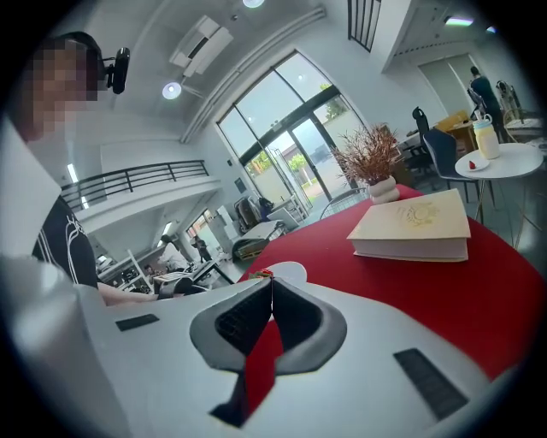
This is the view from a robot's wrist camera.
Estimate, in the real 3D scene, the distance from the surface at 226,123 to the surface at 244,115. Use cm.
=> Roughly 75.0cm.
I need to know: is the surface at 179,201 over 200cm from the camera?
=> Yes.
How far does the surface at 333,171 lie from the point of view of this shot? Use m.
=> Roughly 3.090m.
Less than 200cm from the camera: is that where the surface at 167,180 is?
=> No.
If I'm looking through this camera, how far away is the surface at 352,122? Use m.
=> Roughly 2.481m.
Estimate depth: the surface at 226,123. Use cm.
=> Roughly 369.3cm.
